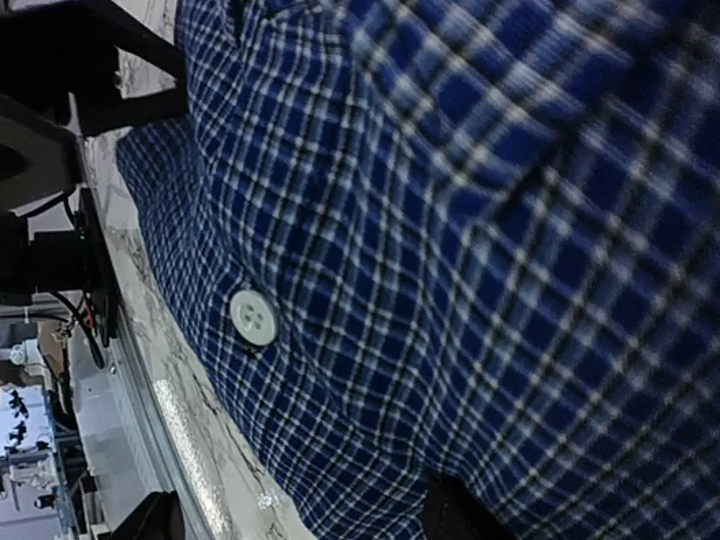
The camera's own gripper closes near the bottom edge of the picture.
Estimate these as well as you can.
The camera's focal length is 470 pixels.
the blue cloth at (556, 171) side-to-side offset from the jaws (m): 0.032 to the right
